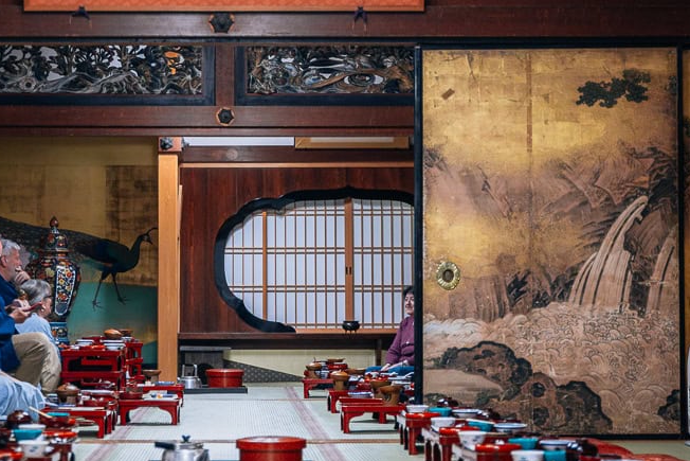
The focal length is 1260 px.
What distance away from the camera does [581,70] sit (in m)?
6.73

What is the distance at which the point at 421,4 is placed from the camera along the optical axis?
652cm

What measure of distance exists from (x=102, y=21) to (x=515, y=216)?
2379mm

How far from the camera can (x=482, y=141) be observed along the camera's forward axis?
667 centimetres

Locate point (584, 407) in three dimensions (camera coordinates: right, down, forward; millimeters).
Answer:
(1226, 906, 6651)

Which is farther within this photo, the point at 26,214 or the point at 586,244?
the point at 26,214

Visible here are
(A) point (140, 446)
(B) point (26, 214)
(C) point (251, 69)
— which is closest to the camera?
(A) point (140, 446)

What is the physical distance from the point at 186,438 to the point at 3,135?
5.50 metres

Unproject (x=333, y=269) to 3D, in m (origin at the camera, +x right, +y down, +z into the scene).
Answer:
(-0.11, 0.39, 12.54)

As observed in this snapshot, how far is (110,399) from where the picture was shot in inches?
276

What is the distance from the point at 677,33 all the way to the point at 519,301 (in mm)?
1624

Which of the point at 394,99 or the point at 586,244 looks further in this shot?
the point at 394,99

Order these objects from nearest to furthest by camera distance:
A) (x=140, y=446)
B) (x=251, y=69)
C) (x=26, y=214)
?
(x=140, y=446)
(x=251, y=69)
(x=26, y=214)

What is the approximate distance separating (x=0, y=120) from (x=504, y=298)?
15.5 feet

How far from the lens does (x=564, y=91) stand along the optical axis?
6.72 meters

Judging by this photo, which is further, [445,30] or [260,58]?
[260,58]

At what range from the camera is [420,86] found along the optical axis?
6643 millimetres

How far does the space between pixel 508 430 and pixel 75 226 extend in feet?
24.2

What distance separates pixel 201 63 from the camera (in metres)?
9.23

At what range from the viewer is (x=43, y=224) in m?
11.6

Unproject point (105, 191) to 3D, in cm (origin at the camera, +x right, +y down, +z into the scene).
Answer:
(-225, -37, 1170)

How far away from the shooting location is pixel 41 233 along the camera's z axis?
11591 mm

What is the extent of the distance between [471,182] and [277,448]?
231cm
